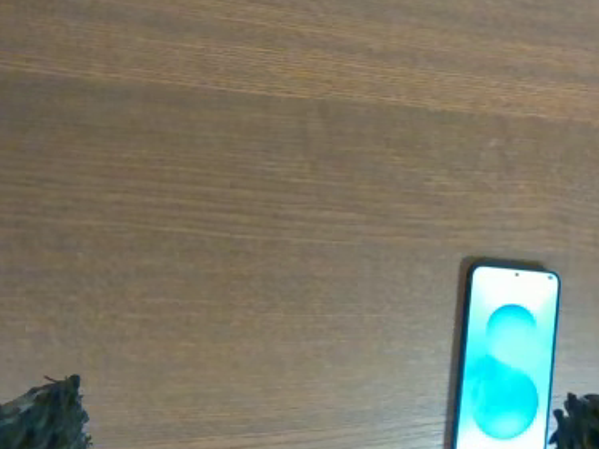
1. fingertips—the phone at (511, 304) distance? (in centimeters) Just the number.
33.2
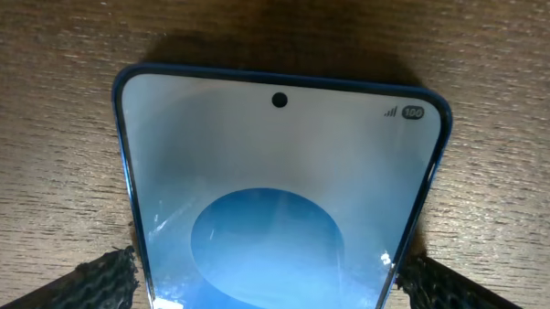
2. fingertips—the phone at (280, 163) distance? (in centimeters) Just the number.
4.1
